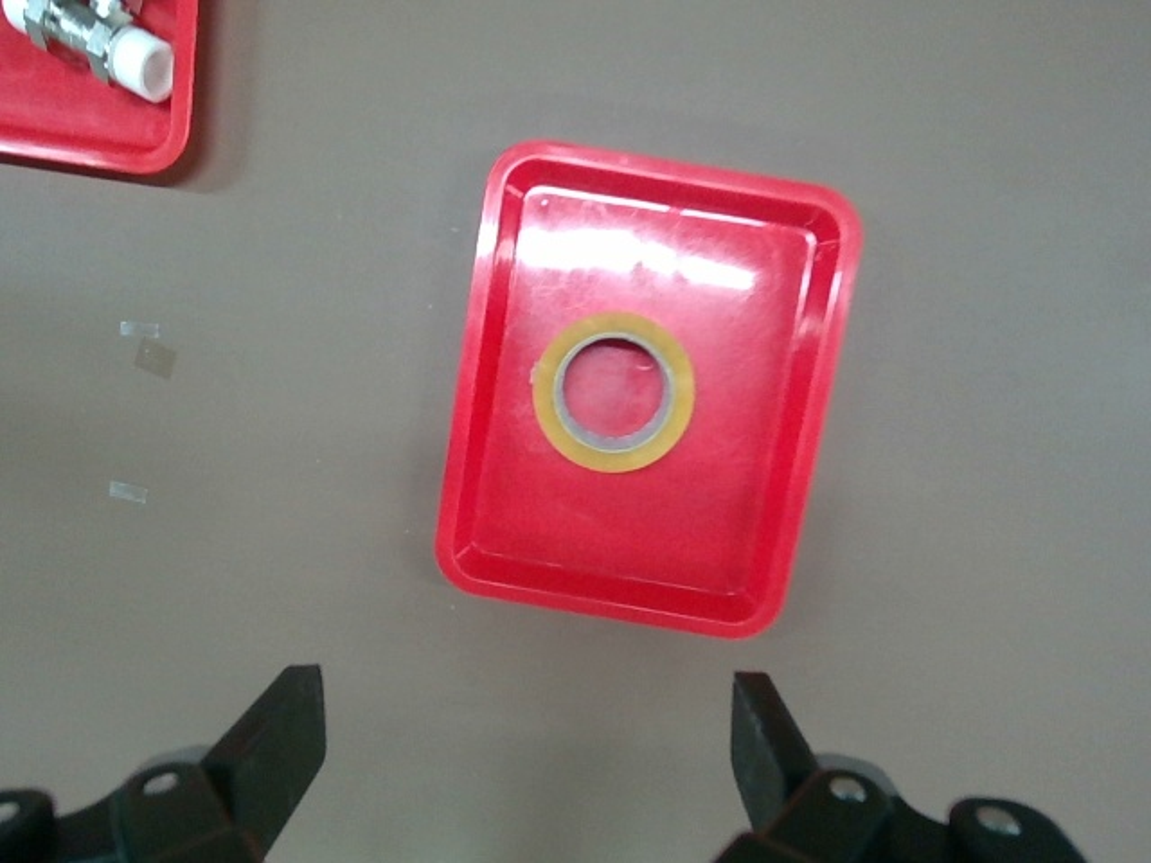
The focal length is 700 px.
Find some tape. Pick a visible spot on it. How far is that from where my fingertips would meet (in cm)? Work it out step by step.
Where the fingertips would meet: at (534, 687), depth ≈ 16.4 cm
Tape: at (614, 389), depth ≈ 53.3 cm
Ahead = object depth - fingertip depth = 53.3 - 16.4 = 36.9 cm
Right of the fingertips ≈ 3.7 cm
Down from the fingertips ≈ -9.4 cm
Distance = √(ahead² + right² + down²) = √(36.9² + 3.7² + (-9.4)²) = 38.3 cm
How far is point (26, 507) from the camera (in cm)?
56.5
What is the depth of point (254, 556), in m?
0.563
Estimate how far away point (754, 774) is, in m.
0.129
